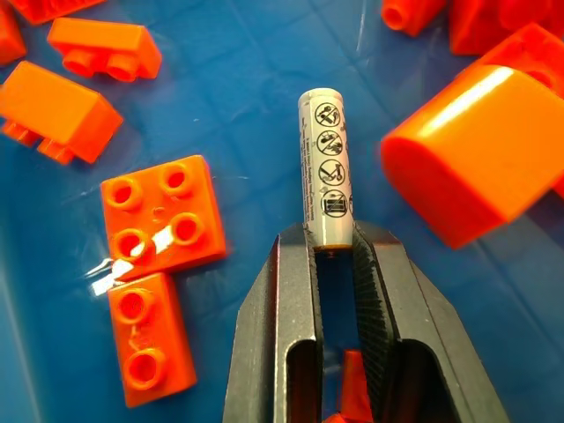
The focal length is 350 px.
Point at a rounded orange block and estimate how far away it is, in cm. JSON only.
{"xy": [477, 156], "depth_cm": 7.7}
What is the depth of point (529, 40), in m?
0.099
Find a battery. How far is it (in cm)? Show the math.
Position in the image: (326, 174)
Edge pixels: (301, 171), (348, 168)
Size in the image = √((348 - 301)² + (171 - 168)²) = 47 px
Physical size ≈ 1.4 cm
Depth = focal length · physical size / size in the image = 350 · 1.4 / 47 = 10.4 cm
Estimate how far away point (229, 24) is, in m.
0.134
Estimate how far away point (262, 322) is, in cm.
6.4
